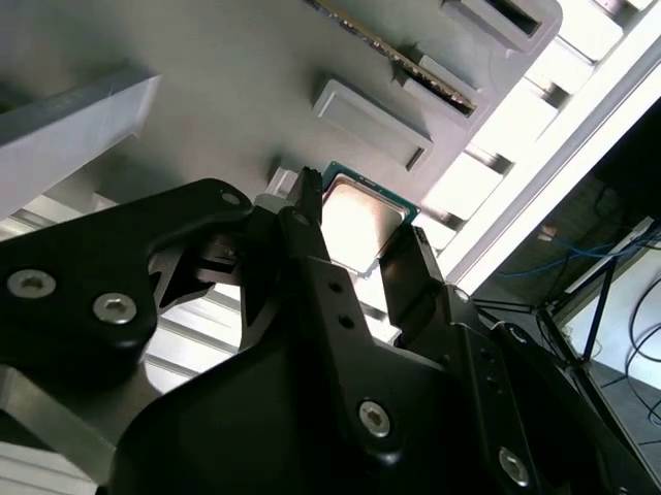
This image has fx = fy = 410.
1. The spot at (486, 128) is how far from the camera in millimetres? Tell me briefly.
Its depth is about 203 millimeters.
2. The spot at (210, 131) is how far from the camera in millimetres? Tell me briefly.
Its depth is about 200 millimeters.
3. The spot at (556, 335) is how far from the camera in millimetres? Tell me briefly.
Its depth is about 1106 millimeters.
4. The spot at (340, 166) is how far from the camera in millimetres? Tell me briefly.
Its depth is about 141 millimeters.
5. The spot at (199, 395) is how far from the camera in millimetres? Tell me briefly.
Its depth is about 62 millimeters.
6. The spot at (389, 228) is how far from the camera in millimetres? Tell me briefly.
Its depth is about 152 millimeters.
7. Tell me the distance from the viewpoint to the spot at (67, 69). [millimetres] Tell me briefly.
186 millimeters or so.
